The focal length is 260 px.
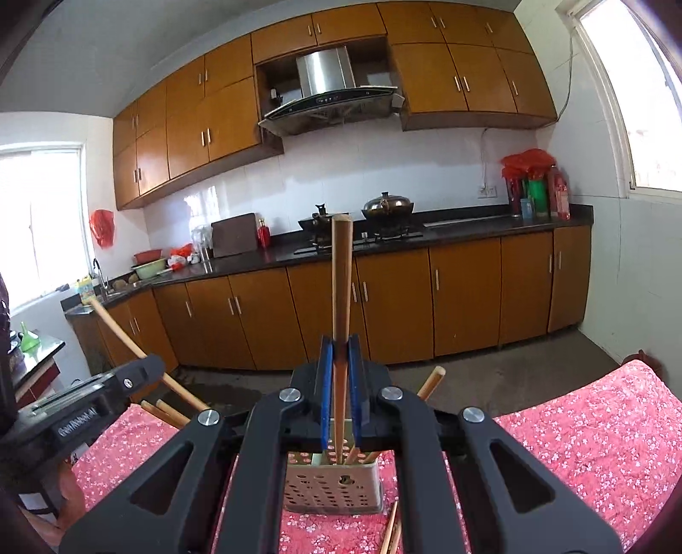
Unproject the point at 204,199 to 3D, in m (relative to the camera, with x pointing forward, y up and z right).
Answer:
(2.021, 0.678, -1.189)

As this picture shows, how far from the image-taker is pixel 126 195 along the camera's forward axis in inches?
67.10

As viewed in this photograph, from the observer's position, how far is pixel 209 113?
4.686ft

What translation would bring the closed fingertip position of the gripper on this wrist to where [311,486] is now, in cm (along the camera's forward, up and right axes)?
(8.6, -18.8, -3.2)

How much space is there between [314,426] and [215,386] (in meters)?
1.929

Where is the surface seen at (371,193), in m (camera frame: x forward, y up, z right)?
(1.823, 0.602, 0.227)

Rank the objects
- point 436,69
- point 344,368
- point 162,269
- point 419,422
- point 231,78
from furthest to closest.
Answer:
point 162,269, point 231,78, point 436,69, point 344,368, point 419,422

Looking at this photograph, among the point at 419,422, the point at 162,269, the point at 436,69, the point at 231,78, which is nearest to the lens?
the point at 419,422

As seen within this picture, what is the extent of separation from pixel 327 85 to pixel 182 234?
1.810 m

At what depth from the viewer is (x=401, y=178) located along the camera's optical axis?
1764 millimetres

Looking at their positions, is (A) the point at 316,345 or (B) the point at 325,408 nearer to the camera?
(B) the point at 325,408

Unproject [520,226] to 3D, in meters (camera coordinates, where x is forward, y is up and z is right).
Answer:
(1.227, 0.290, 1.025)

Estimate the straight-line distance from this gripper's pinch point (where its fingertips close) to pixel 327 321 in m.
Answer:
1.372

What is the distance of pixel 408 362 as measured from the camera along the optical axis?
1.567 metres

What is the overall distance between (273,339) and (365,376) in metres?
1.580

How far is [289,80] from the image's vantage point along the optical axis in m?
1.623

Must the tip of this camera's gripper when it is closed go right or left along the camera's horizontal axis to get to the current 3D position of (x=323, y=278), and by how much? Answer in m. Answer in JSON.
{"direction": "left", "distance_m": 0.090}

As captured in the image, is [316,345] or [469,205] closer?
[316,345]

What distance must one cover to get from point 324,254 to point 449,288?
2.288 feet

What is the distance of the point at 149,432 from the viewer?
1.244 ft

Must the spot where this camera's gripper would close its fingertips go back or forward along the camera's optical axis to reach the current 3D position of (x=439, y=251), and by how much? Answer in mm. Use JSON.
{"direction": "forward", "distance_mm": 1159}

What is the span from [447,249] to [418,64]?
1.181 m

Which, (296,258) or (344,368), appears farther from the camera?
(296,258)

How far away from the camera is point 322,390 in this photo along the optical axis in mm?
81

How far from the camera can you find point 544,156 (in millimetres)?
1339

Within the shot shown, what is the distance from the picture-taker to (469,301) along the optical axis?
1.339 meters

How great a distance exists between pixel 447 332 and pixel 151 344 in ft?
6.718
